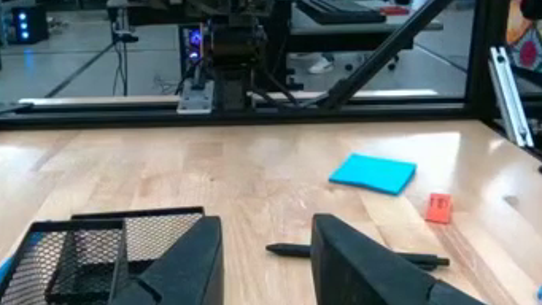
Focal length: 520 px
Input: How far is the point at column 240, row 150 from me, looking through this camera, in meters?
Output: 0.655 m.
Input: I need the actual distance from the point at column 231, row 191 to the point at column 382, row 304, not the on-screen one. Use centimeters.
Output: 47.8 cm.
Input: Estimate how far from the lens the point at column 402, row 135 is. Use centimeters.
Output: 71.0 cm.
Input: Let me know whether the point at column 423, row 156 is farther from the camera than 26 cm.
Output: Yes.
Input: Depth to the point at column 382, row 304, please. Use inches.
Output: 2.8 in.
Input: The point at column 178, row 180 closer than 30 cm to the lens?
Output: No.
